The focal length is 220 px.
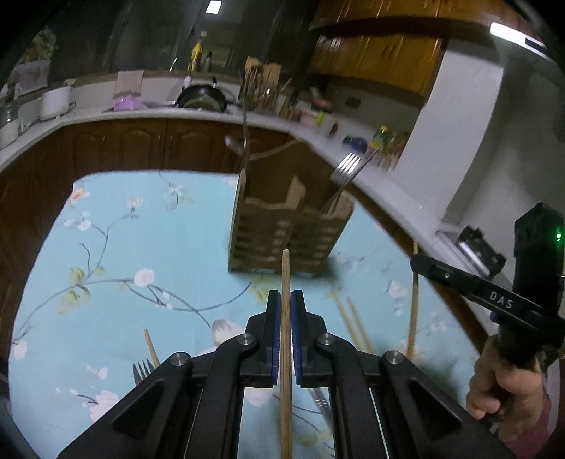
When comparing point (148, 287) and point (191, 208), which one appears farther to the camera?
point (191, 208)

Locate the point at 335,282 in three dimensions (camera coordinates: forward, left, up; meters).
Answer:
(0.406, -0.102, -0.078)

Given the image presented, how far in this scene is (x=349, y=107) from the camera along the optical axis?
154.8 cm

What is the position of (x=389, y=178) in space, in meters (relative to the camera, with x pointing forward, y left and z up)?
(1.042, -0.565, 0.329)

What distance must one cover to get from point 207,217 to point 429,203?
0.887 m

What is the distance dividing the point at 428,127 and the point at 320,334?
1102 mm

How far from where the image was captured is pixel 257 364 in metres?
0.070

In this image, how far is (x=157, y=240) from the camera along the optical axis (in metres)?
0.352

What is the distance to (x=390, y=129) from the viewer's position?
1.197 metres

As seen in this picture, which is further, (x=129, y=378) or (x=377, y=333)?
(x=377, y=333)

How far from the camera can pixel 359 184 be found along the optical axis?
80.8 cm

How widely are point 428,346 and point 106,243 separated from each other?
624mm

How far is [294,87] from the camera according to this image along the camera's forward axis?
67.20 inches

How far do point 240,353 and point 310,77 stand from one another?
2269mm

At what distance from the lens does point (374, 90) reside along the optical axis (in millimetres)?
1270

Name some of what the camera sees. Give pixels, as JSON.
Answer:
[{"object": "fork", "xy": [348, 170]}]

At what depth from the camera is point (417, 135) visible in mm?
835
